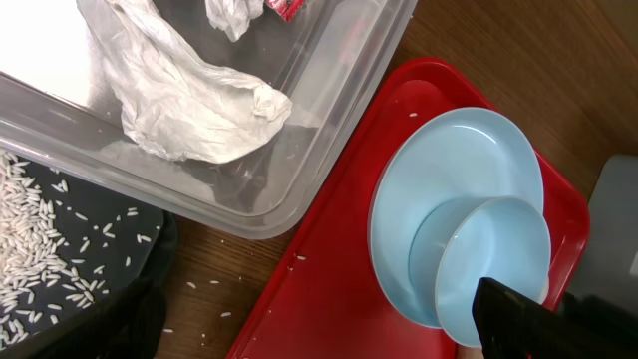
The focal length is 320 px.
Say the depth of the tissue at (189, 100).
175 mm

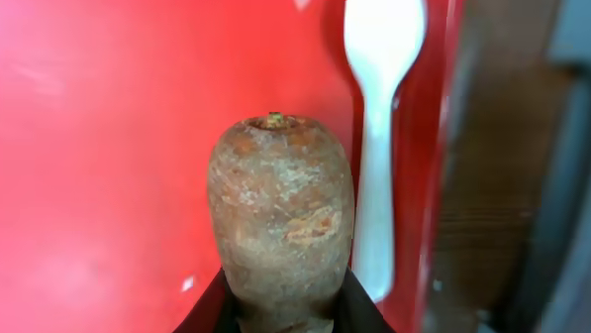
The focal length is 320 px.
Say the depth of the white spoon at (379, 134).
135 mm

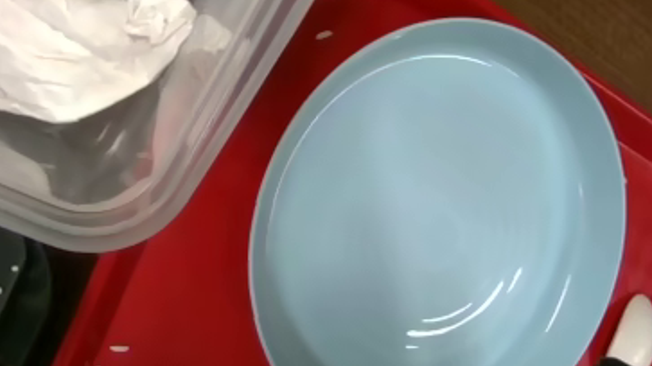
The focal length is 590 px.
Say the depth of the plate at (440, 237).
266 mm

